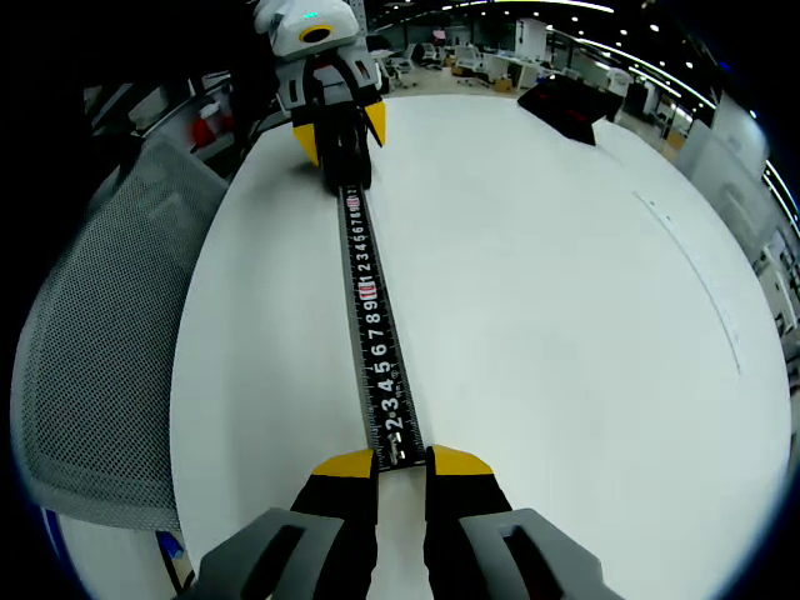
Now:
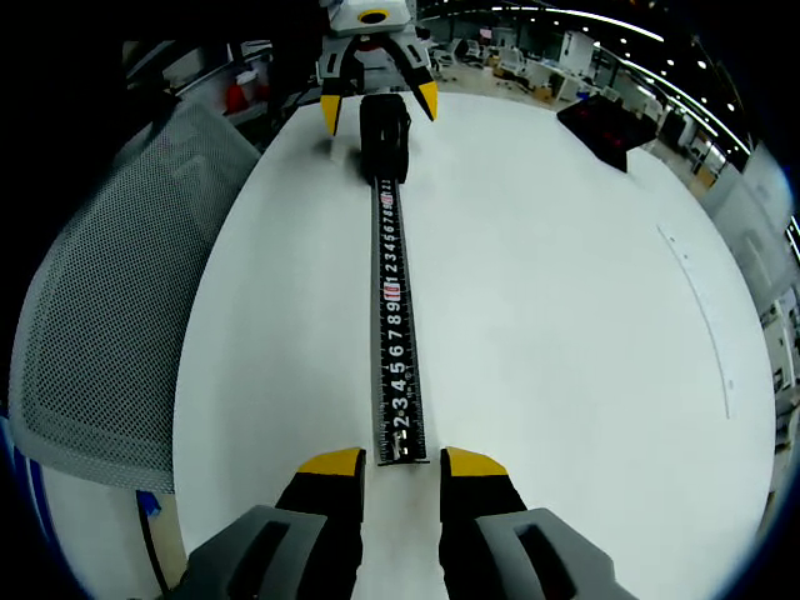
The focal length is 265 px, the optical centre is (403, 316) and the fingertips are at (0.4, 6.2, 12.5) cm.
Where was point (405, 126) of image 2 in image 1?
[363, 131]
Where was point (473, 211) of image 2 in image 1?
[444, 207]
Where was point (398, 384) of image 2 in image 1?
[385, 384]
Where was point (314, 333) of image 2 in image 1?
[296, 346]
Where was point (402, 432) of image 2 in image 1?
[396, 434]
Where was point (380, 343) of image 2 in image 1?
[361, 344]
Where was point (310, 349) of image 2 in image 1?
[294, 362]
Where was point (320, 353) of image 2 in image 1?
[304, 365]
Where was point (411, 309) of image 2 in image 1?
[390, 306]
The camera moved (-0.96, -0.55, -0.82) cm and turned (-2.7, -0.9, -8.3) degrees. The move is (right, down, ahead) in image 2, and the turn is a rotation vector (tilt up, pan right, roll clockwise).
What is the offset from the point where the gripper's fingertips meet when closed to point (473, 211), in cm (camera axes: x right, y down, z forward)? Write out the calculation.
Match in image 1: (444, 207)
Lens distortion: too large to triangulate
Depth ≈ 20.9 cm
Right of the camera ≈ 5.9 cm
Down from the camera ≈ -8.9 cm
From the fingertips = (right, down, depth) - fingertips = (5.9, -8.9, 20.9) - (0.4, 6.2, 12.5) = (5.5, -15.1, 8.4) cm
Between the fingers? no
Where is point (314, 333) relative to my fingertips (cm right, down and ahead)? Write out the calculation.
Match in image 1: (296, 346)
Lens distortion: too large to triangulate
Depth ≈ 16.3 cm
Right of the camera ≈ -5.7 cm
Down from the camera ≈ 1.1 cm
From the fingertips = (right, down, depth) - fingertips = (-5.7, 1.1, 16.3) - (0.4, 6.2, 12.5) = (-6.1, -5.1, 3.8) cm
Between the fingers? no
